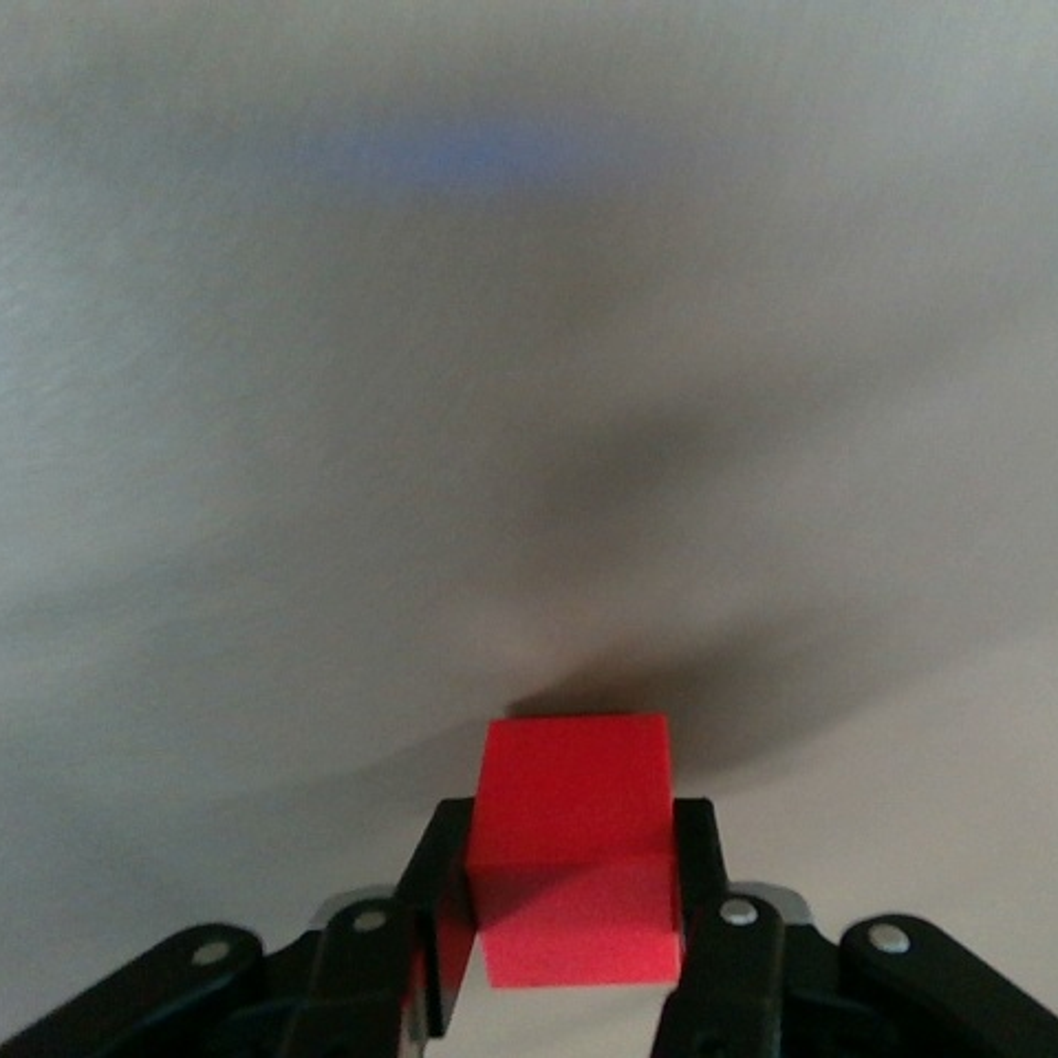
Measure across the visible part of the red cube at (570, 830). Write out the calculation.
Real size ≈ 4.9 cm
Endpoints: (565, 716), (578, 987)
Apparent size = √((578 - 565)² + (987 - 716)²) = 271 px
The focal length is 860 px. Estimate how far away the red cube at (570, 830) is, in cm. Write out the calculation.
Depth = focal length × real size / apparent size = 860 × 4.9 / 271 = 15.5 cm
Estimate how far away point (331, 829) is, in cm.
19.3
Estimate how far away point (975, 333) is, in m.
0.140
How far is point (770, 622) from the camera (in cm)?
16.9
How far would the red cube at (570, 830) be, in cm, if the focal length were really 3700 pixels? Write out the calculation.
Depth = focal length × real size / apparent size = 3700 × 4.9 / 271 = 66.9 cm
